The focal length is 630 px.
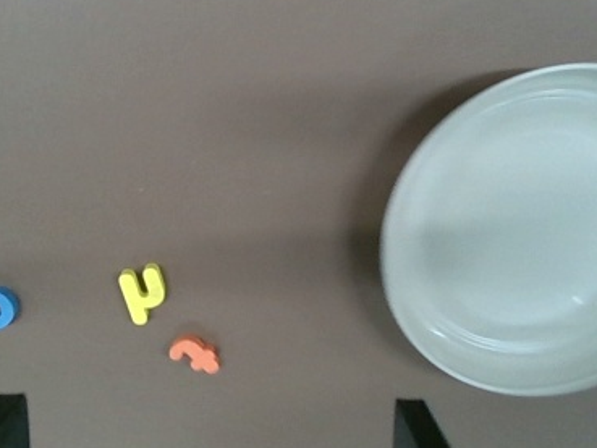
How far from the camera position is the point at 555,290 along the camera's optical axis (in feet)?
1.281

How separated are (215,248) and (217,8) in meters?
0.134

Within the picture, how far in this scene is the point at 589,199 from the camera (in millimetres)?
372

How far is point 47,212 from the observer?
34.4 centimetres

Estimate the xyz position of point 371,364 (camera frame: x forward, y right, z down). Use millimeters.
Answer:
(399, 45, 87)

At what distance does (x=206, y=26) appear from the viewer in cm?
31.9

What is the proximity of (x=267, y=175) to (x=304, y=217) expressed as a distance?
0.033 m

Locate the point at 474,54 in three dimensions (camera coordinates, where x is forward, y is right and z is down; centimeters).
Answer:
(33.8, 9.5, -9.2)

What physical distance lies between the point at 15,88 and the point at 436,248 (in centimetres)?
25.1

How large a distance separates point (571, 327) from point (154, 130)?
0.278 metres

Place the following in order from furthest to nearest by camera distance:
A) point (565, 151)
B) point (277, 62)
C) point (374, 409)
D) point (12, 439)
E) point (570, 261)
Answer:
point (374, 409) → point (570, 261) → point (565, 151) → point (277, 62) → point (12, 439)

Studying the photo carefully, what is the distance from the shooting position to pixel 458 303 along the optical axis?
38.4cm

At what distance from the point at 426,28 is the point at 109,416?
0.982 ft

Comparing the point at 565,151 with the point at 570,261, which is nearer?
the point at 565,151

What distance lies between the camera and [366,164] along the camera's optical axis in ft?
1.159

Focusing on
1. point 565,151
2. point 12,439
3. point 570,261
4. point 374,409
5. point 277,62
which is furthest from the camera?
point 374,409

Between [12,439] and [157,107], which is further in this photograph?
[157,107]

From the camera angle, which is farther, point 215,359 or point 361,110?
point 215,359

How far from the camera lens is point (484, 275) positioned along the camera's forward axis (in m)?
0.382

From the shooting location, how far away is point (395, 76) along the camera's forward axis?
0.338 metres

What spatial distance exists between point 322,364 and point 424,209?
0.116 m

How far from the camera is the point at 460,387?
16.20 inches

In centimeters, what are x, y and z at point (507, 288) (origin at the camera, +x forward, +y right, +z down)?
(38.7, 12.5, 3.8)
